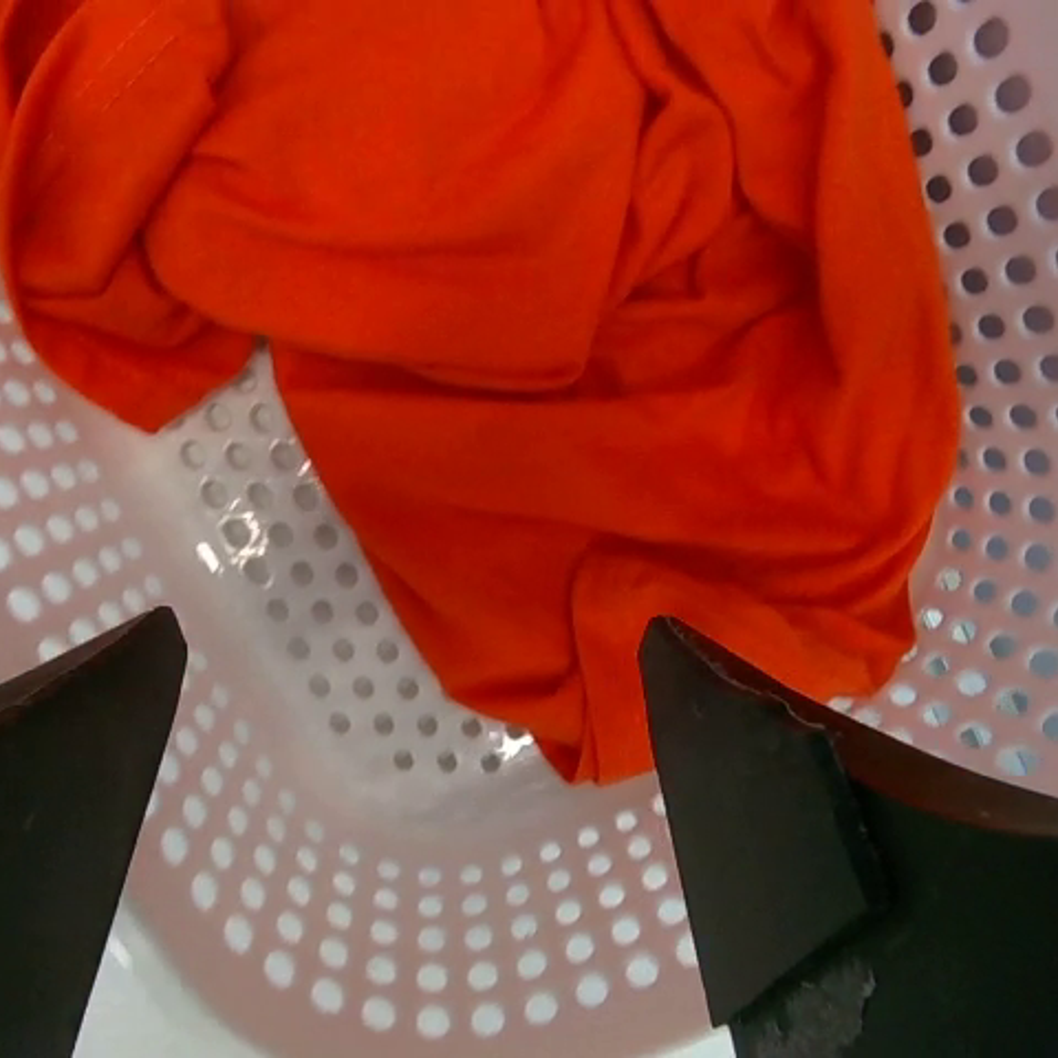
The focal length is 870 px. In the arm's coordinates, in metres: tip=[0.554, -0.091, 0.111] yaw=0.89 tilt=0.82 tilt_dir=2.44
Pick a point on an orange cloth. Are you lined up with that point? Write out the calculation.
Orange cloth: pixel (580, 263)
Spot straight below the gripper: (415, 588)
Gap right in the picture ≈ 0.039 m
Gap up in the picture ≈ 0.078 m
Picture right, in the arm's axes = (cos(yaw), sin(yaw)) = (cos(0.89), sin(0.89)) = (0.629, 0.777)
Picture up, in the arm's axes = (-sin(yaw), cos(yaw)) = (-0.777, 0.629)
Move = gap right × picture right + gap up × picture up = 0.039 × (0.629, 0.777) + 0.078 × (-0.777, 0.629) = (-0.036, 0.079) m
Target = tip + move = (0.554, -0.091) + (-0.036, 0.079) = (0.518, -0.012) m
Length of the move = √((-0.036)² + 0.079²) = 0.087 m
Lined up (within 0.02 m)? 0.087 ≥ 0.02, so no
